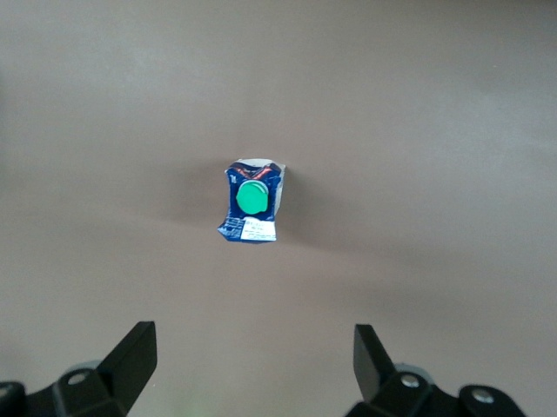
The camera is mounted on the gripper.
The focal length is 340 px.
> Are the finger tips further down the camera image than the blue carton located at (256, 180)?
yes
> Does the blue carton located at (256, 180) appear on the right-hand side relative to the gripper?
no
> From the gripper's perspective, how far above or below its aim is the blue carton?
up: 68 millimeters
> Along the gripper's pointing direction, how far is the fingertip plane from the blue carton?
196 millimeters
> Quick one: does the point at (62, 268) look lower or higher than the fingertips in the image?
higher
